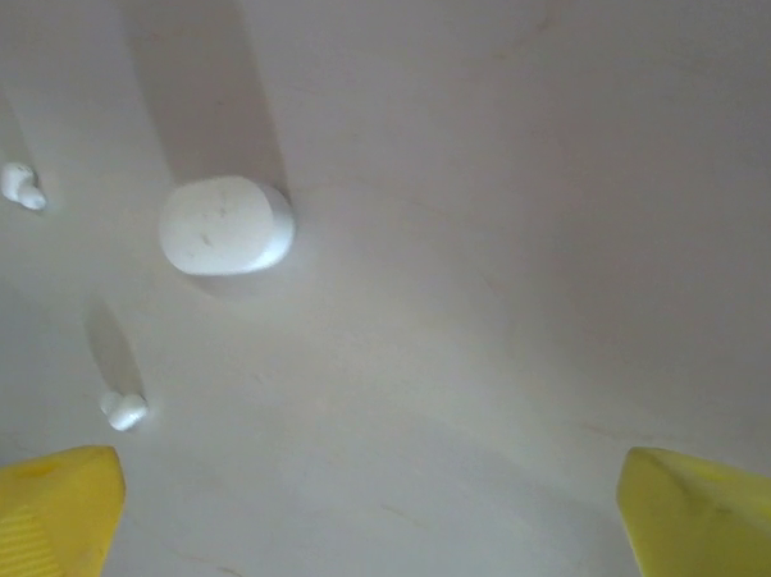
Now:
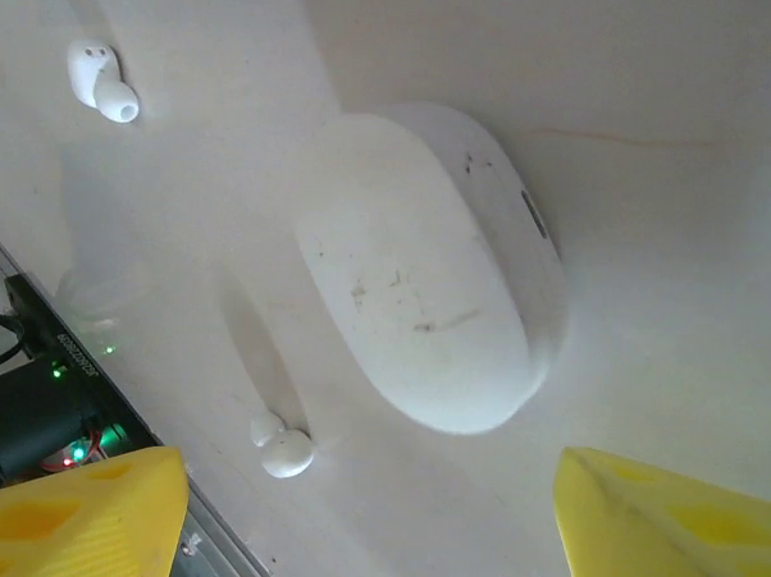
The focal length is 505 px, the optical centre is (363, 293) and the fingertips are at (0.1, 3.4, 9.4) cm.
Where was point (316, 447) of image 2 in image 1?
[148, 403]
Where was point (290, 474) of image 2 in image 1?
[127, 423]
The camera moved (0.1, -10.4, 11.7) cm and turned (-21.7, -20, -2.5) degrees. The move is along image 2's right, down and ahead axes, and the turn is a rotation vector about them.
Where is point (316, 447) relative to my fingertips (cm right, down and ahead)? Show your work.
Same point in image 1: (148, 403)
Lens distortion: small
Without the rotation = (148, 403) rotated by (21.7, 20, 2.5) degrees = (338, 201)
Disparity in y = 201 - 447 = -246 px
Pixels from centre = 201 - 293 = -92 px
Depth = (focal length * move down - pixels from centre * move ahead) / disparity = (505 * (-10.4) - (-92) * 11.7) / (-246) = (-5252 - (-1076.4)) / (-246) = -4175.6 / (-246) = 17.0 cm
Right of the camera = (x - centre x) * depth / focal length = (316 - 363) * 17.0 / 505 = -1.6 cm
Down from the camera = (y - centre y) * depth / focal length = (447 - 293) * 17.0 / 505 = 5.2 cm
From the fingertips = (right, down, depth) - fingertips = (-1.6, 5.2, 17.0) - (0.1, 3.4, 9.4) = (-1.7, 1.8, 7.6) cm
Is that point where the fingertips would close? no
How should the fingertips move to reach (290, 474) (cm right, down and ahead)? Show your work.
Same point in image 1: (127, 423)
Lens distortion: small
Without the rotation = (127, 423) rotated by (21.7, 20, 2.5) degrees = (322, 218)
Disparity in y = 218 - 474 = -256 px
Pixels from centre = 218 - 293 = -75 px
Depth = (focal length * move down - pixels from centre * move ahead) / disparity = (505 * (-10.4) - (-75) * 11.7) / (-256) = (-5252 - (-877.5)) / (-256) = -4374.5 / (-256) = 17.1 cm
Right of the camera = (x - centre x) * depth / focal length = (290 - 363) * 17.1 / 505 = -2.5 cm
Down from the camera = (y - centre y) * depth / focal length = (474 - 293) * 17.1 / 505 = 6.1 cm
From the fingertips = (right, down, depth) - fingertips = (-2.5, 6.1, 17.1) - (0.1, 3.4, 9.4) = (-2.6, 2.7, 7.7) cm
Is that point where the fingertips would close? no
